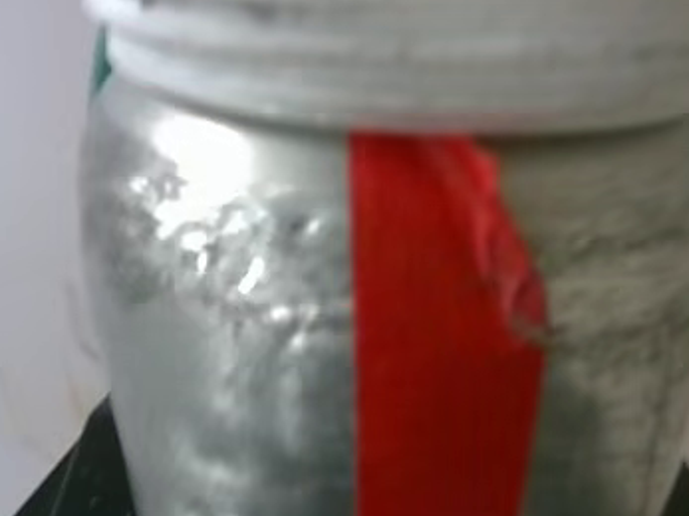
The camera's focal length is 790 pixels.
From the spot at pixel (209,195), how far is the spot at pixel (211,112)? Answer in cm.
It comes to 0.6 cm.

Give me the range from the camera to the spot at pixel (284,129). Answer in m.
Roughly 0.054 m.

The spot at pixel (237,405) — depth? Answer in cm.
About 5.3 cm from the camera.

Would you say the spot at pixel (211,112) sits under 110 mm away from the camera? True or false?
true

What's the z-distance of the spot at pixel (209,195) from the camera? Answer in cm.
Close to 5.5 cm.

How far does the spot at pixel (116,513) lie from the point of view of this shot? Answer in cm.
The spot at pixel (116,513) sits about 6.3 cm away.

